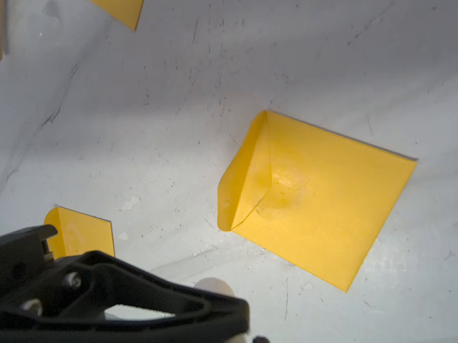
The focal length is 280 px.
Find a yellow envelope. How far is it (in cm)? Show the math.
Pixel: (311, 188)
Edge pixels: (236, 154), (381, 227)
Size in pixels = sqrt((381 - 236)^2 + (227 - 154)^2) = 162 px
True size: about 12.5 cm
Distance = focal length * true size / size in pixels = 280 * 12.5 / 162 = 21.6 cm
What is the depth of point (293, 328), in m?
0.267
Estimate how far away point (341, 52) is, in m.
0.190
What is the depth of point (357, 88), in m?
0.192
